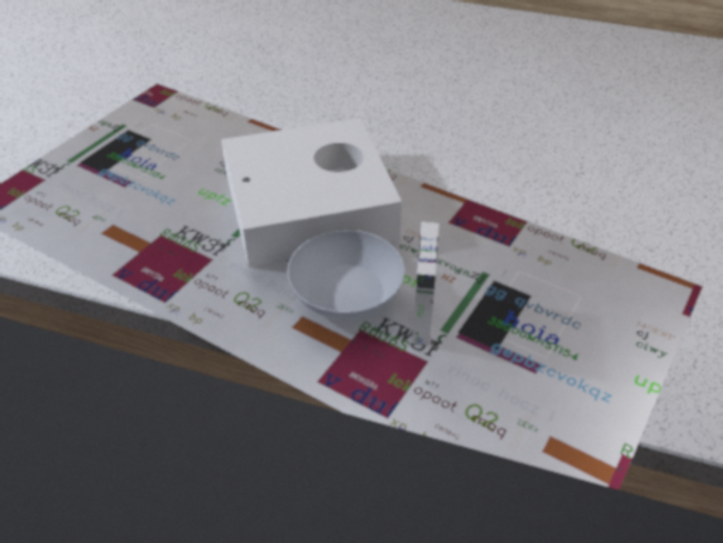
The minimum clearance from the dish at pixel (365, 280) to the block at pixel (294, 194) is 0.2 in.
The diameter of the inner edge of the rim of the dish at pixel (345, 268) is 3.9 in.
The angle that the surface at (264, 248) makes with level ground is 90°.
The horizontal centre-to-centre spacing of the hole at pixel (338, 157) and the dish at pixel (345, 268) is 5.5 in.
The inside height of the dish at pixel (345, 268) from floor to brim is 1.1 in.
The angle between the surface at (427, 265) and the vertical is 90°.
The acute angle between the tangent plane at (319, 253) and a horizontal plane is 57°.
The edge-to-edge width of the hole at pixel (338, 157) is 1.9 in.
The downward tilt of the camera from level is 45°.
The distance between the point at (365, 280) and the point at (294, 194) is 4.1 in.
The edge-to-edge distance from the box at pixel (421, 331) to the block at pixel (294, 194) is 2.7 in.
